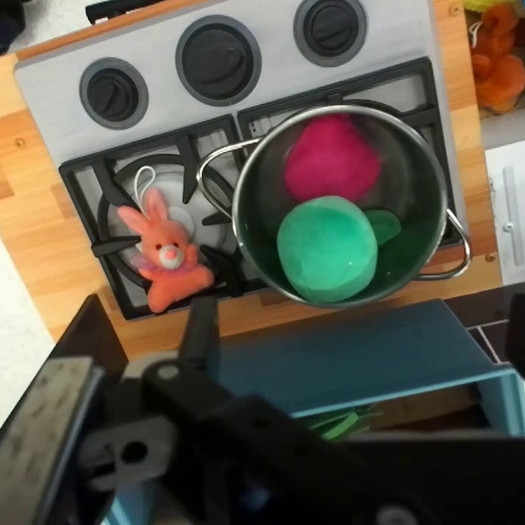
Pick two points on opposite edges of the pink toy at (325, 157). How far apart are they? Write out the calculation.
Real size: about 5.9 cm
Edges: (286, 157), (379, 157)
Apparent size = 379 - 286 = 93 px
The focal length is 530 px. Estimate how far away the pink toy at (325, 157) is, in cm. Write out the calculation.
Depth = focal length * real size / apparent size = 530 * 5.9 / 93 = 33.6 cm
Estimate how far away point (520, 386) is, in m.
0.285
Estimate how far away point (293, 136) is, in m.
0.340
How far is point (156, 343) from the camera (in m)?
0.492
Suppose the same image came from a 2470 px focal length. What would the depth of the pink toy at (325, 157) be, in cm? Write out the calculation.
Depth = focal length * real size / apparent size = 2470 * 5.9 / 93 = 156.7 cm
